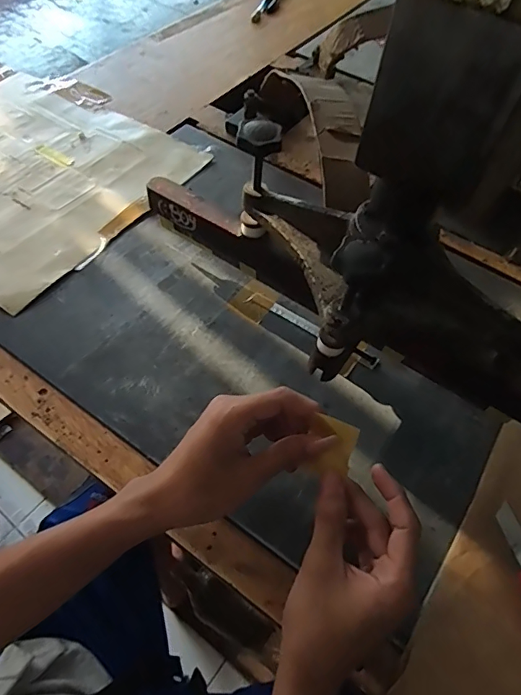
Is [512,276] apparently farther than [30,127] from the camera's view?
No

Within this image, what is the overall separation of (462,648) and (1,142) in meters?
0.74

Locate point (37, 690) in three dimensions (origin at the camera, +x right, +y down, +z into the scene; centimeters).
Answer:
(-21.7, 33.4, 46.0)

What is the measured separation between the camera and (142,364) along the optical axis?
43.5 centimetres

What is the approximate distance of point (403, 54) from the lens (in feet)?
0.71

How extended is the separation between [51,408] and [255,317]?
21.0cm

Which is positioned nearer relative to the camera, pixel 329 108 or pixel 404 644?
pixel 404 644

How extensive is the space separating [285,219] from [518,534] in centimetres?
30.5

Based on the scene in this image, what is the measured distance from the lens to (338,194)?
1.345ft

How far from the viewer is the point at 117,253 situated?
0.51 m

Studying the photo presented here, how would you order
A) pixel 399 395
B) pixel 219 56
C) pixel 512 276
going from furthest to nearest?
pixel 219 56 → pixel 512 276 → pixel 399 395

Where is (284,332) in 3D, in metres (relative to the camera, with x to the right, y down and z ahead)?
(0.024, -0.015, 0.466)

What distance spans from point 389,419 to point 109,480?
0.818 ft

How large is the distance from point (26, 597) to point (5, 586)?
1.6 centimetres

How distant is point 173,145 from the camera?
0.62 m

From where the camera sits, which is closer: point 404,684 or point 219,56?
point 404,684

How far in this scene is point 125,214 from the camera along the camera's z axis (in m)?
0.54

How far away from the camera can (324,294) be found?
33.5 cm

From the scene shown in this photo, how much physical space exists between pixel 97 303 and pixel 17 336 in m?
0.08

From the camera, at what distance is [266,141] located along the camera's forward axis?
1.066ft

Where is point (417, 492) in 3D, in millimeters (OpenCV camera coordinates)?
(133, 122, 387)

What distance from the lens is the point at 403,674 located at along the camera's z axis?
0.32 m

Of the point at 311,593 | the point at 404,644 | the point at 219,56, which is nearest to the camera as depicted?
the point at 311,593
